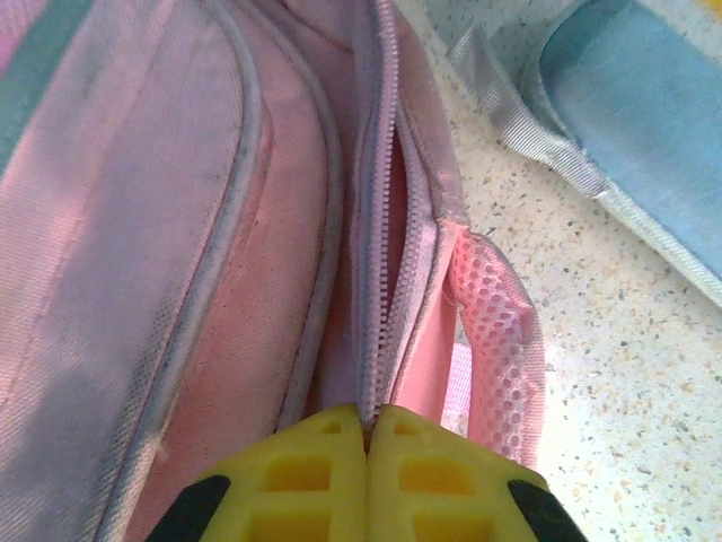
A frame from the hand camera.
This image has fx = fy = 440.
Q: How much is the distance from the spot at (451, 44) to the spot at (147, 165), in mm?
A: 147
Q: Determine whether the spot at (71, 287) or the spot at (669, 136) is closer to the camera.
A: spot at (71, 287)
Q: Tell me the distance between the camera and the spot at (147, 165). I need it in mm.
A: 116
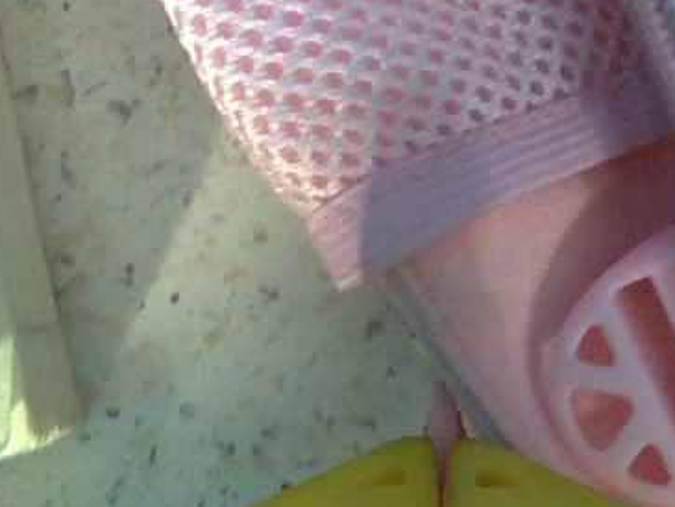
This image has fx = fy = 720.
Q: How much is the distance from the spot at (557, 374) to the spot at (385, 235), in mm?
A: 26
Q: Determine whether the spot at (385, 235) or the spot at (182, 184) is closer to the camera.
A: spot at (385, 235)
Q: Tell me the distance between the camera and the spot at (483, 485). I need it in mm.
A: 78
